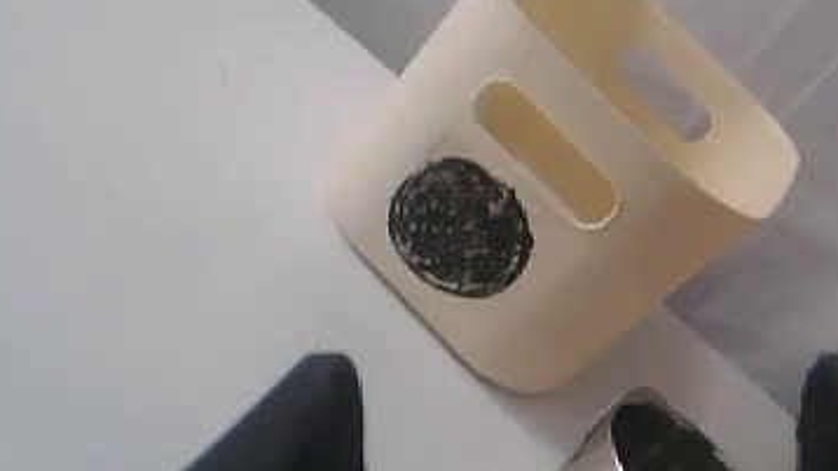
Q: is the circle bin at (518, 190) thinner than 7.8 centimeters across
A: no
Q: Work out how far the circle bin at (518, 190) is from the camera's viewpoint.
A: Its depth is about 0.498 meters.
